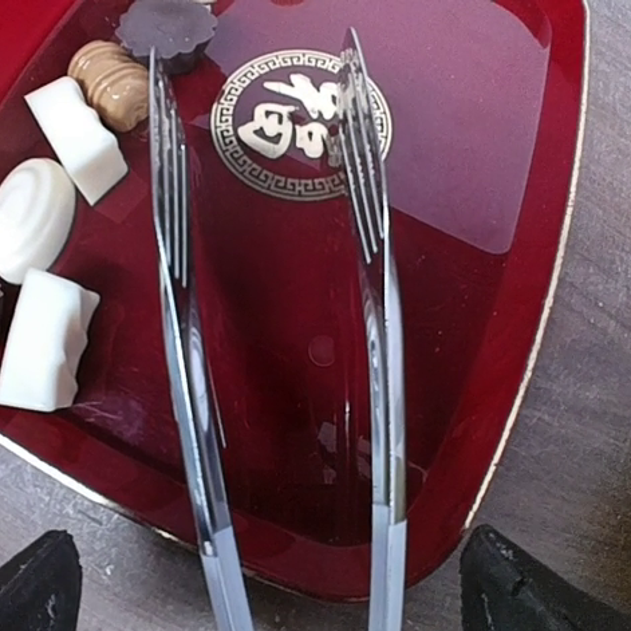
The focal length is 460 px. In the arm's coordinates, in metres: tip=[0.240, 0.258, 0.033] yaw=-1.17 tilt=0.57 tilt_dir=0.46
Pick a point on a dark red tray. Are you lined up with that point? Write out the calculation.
Dark red tray: at (456, 268)
Where the gripper would land: (269, 548)
Error right in the picture ≈ 0.055 m
Error up in the picture ≈ 0.072 m
Picture right, in the arm's axes = (cos(yaw), sin(yaw)) = (cos(-1.17), sin(-1.17)) = (0.390, -0.921)
Picture up, in the arm's axes = (-sin(yaw), cos(yaw)) = (0.921, 0.390)
Move = error right * picture right + error up * picture up = 0.055 * (0.390, -0.921) + 0.072 * (0.921, 0.390) = (0.088, -0.023) m
New position = tip + move = (0.240, 0.258) + (0.088, -0.023) = (0.328, 0.235) m
Distance to move = sqrt(0.088^2 + (-0.023)^2) = 0.091 m
Lined up (within 0.02 m)? 0.091 >= 0.02, so no
